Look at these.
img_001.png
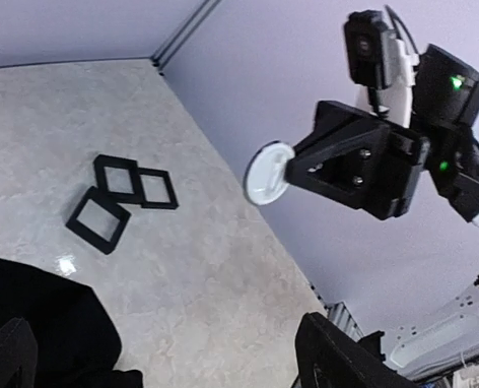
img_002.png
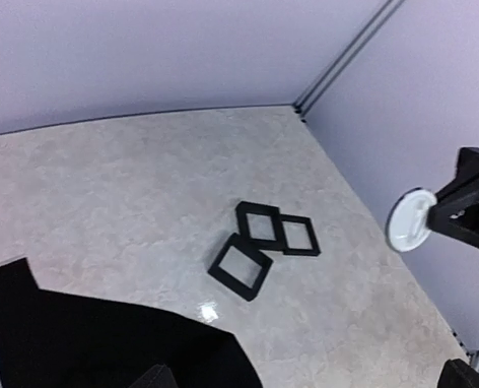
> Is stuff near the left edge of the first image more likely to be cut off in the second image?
No
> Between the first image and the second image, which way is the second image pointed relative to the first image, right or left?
Left
